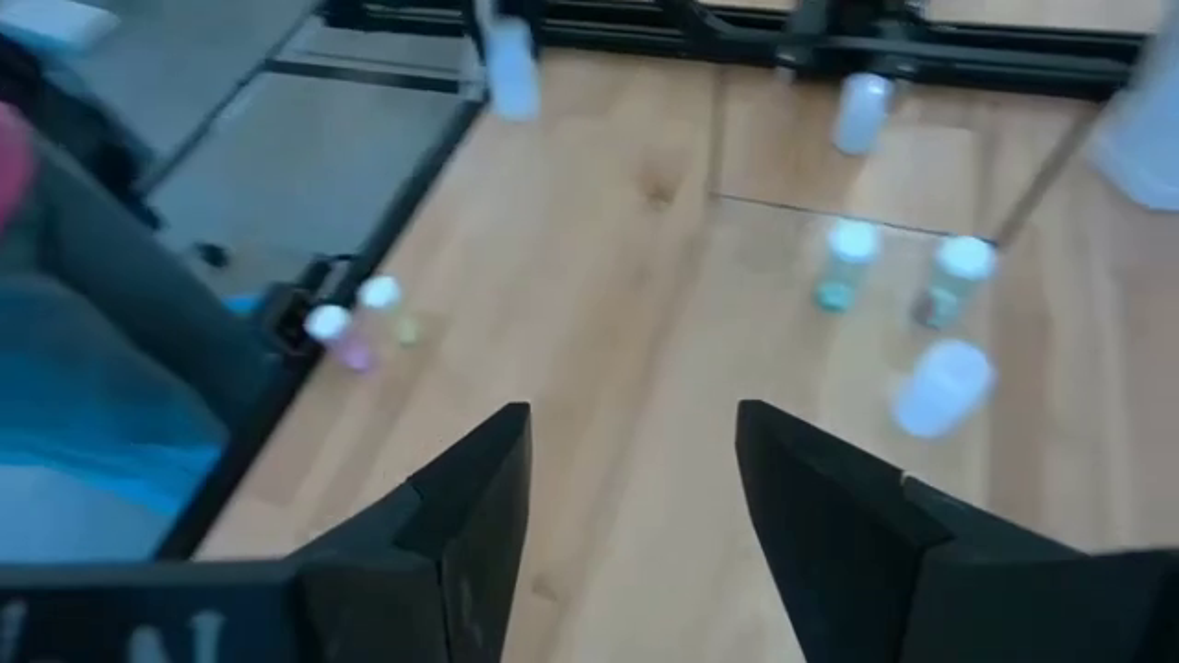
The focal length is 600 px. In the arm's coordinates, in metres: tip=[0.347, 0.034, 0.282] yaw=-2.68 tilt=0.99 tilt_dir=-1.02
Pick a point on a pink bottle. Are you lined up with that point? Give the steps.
Pink bottle: at (328, 325)
Spot straight below the gripper: (673, 637)
Offset right in the image ~ -0.232 m
Offset up in the image ~ 0.203 m
Image right, in the arm's axes = (cos(yaw), sin(yaw)) = (cos(-2.68), sin(-2.68)) = (-0.895, -0.445)
Image up, in the arm's axes = (-sin(yaw), cos(yaw)) = (0.445, -0.895)
Move = offset right * image right + offset up * image up = -0.232 * (-0.895, -0.445) + 0.203 * (0.445, -0.895) = (0.298, -0.078) m
Target = tip + move = (0.347, 0.034) + (0.298, -0.078) = (0.645, -0.044) m
Distance to move = sqrt(0.298**2 + (-0.078)**2) = 0.308 m
Lined up (within 0.02 m)? 0.308 >= 0.02, so no
